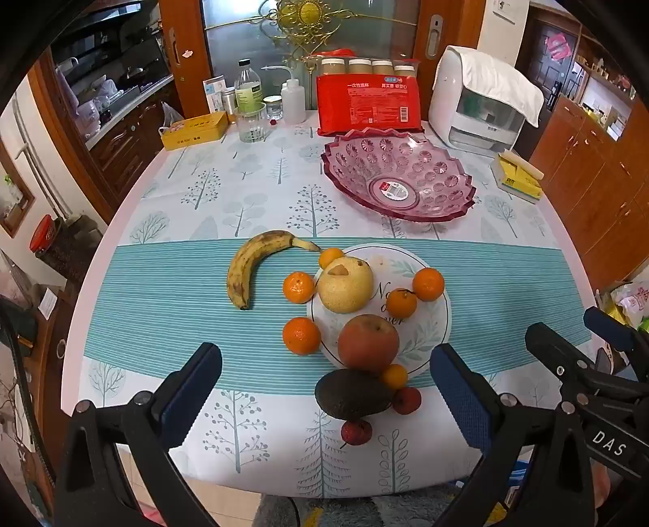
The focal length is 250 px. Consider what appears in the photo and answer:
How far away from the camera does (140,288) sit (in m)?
0.335

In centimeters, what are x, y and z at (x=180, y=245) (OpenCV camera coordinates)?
(-24.6, -5.1, 37.8)

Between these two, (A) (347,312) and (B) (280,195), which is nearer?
(A) (347,312)

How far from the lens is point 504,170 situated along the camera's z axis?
454 millimetres

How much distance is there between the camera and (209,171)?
48.2 cm

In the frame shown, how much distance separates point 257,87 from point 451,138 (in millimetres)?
541

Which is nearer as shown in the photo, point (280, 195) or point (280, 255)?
point (280, 255)

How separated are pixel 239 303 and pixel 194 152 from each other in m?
0.478

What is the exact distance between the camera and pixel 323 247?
37.7cm

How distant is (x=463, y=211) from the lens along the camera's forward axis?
1.095 feet

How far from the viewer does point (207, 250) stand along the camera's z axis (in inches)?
14.66

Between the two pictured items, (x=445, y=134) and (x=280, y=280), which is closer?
(x=280, y=280)

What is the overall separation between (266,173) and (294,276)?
0.273 m

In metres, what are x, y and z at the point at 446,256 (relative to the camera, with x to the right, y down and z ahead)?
(0.203, -0.030, 0.374)

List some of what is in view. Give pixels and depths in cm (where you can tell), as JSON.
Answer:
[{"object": "red package", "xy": [367, 103], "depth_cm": 49.0}, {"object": "empty pink glass bowl", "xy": [400, 174]}, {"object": "white round plate", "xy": [434, 337], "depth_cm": 30.7}, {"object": "red apple", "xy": [368, 343], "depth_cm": 24.9}, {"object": "banana", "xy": [247, 268], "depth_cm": 32.8}, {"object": "pear", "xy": [345, 286], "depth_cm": 28.4}]

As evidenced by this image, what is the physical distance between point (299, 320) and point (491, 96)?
640 millimetres

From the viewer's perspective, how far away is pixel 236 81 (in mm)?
490

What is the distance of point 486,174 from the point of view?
51.1cm
